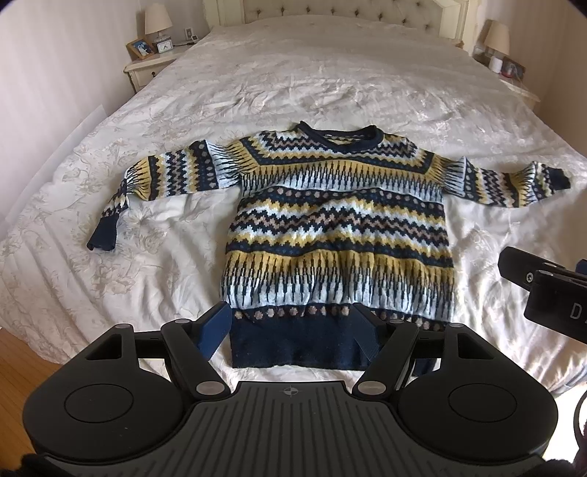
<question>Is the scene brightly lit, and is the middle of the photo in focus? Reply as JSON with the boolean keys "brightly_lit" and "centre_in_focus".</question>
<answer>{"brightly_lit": true, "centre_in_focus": true}</answer>
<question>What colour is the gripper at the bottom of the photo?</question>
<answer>Black</answer>
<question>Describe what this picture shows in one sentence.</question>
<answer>A patterned knitted sweater lies spread out on a bed with a pale cover, with a nightstand and lamp on each side of the headboard and a black gripper in the foreground.</answer>
<question>Please estimate how far the navy hem seen at 297,348 lies from the small knitted sweater seen at 338,235. Reply in plain English.</question>
<answer>That's roughly 17 cm.</answer>
<question>From the viewpoint of this shot, is the navy hem seen at 297,348 under 22 cm away? Write 1 for yes and 0 for no.</question>
<answer>0</answer>
